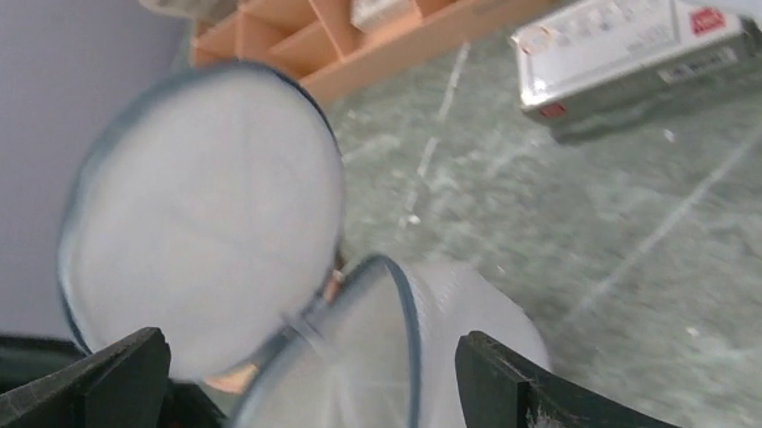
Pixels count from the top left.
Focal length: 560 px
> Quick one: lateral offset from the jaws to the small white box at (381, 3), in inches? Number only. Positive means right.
+1.6
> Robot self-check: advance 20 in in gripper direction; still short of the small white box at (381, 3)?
no
